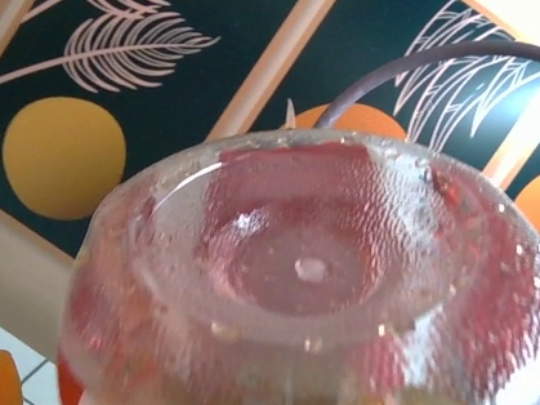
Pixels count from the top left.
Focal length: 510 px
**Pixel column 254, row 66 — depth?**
approximately 70.6 centimeters

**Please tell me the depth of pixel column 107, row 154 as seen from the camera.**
approximately 71.8 centimeters

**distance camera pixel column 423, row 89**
approximately 71.1 centimeters

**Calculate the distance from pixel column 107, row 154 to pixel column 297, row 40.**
approximately 31.1 centimeters

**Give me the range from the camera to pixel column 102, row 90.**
approximately 70.8 centimeters

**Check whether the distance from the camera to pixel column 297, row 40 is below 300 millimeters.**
no

